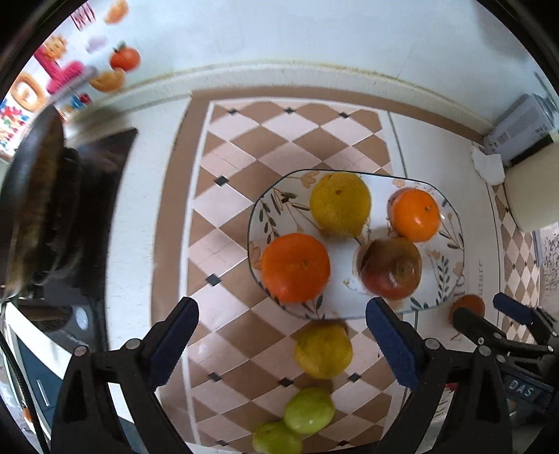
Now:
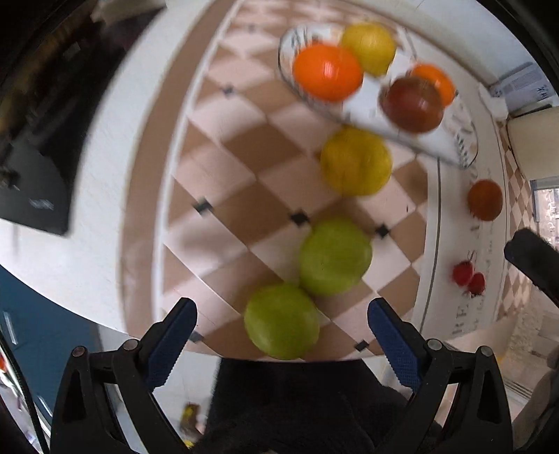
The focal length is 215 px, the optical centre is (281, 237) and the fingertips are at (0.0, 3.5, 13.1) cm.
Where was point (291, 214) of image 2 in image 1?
[279, 380]
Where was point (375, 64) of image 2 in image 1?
[349, 224]
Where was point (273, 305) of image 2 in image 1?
[271, 437]
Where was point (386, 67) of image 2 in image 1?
[361, 225]
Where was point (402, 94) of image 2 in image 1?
[376, 275]
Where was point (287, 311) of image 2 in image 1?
[280, 440]
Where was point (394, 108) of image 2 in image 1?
[369, 284]
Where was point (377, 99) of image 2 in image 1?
[353, 263]
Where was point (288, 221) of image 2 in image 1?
[277, 384]
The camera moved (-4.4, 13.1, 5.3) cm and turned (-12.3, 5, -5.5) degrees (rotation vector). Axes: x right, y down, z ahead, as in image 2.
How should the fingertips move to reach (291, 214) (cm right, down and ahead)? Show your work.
In image 1: (279, 380)
Lens distortion: too large to triangulate
Depth ≈ 17.7 cm
Right of the camera = (x − centre x) × depth / focal length = (291 − 281) × 17.7 / 215 = 0.8 cm
Down from the camera = (y − centre y) × depth / focal length = (214 − 237) × 17.7 / 215 = -1.9 cm
Offset = (right, down, depth) − fingertips = (0.8, -1.9, 17.7) − (0.0, 3.5, 13.1) = (0.8, -5.4, 4.6) cm
Between the fingers? no
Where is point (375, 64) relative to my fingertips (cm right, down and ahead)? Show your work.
In image 1: (349, 224)
Lens distortion: too large to triangulate
Depth ≈ 14.7 cm
Right of the camera ≈ 9.5 cm
Down from the camera ≈ -17.4 cm
Offset = (right, down, depth) − fingertips = (9.5, -17.4, 14.7) − (0.0, 3.5, 13.1) = (9.5, -20.9, 1.6) cm
Between the fingers? no
